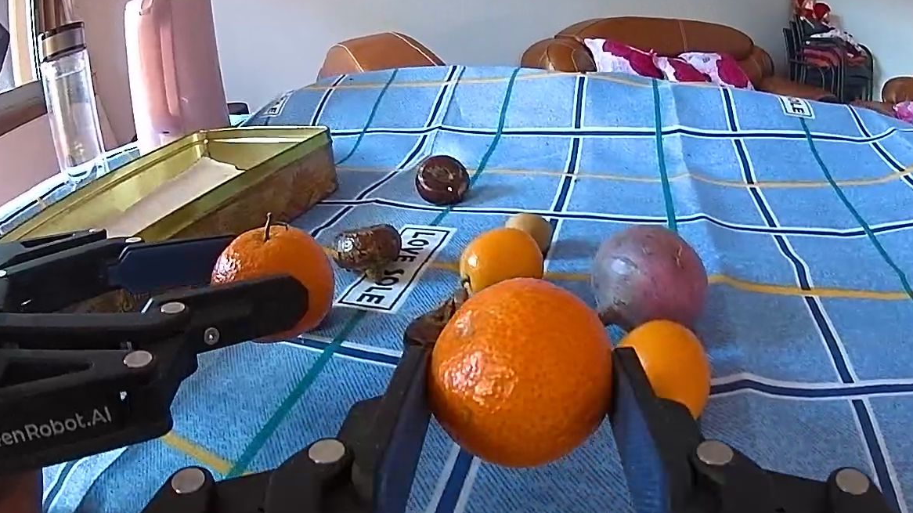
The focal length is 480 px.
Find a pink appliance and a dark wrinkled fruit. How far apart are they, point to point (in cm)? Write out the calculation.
Pink appliance: at (168, 30), depth: about 40.3 cm
Dark wrinkled fruit: at (442, 182), depth: about 34.4 cm
Gap in the image plane: about 39.2 cm
Depth gap = 40.3 - 34.4 = 5.9 cm
Straight-line distance = sqrt(gap in the image plane^2 + depth gap^2) = sqrt(39.2^2 + 5.9^2) = 39.6 cm
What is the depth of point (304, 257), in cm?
15.4
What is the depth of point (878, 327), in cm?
19.5
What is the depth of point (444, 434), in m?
0.160
